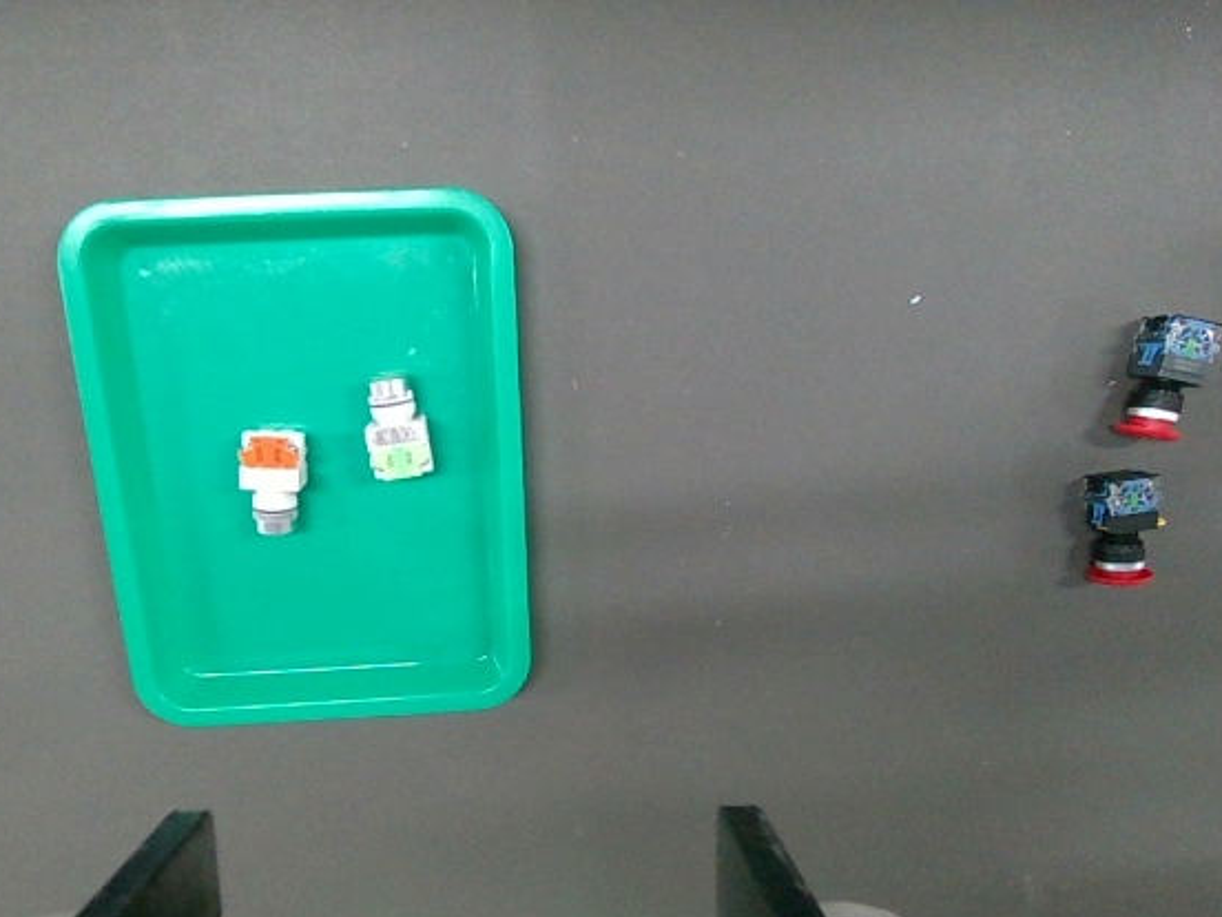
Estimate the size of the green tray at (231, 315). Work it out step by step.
Real size ≈ 32.9 cm
Opposite edges: (283, 196), (308, 719)
Size in the image = √((308 - 283)² + (719 - 196)²) = 524 px
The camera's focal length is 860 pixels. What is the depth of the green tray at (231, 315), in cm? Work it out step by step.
Distance = focal length · real size / size in the image = 860 · 32.9 / 524 = 54.0 cm
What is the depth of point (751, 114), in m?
0.515
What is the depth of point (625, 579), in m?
0.592
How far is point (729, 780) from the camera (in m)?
0.639
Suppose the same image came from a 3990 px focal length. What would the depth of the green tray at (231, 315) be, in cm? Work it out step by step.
Distance = focal length · real size / size in the image = 3990 · 32.9 / 524 = 250.5 cm
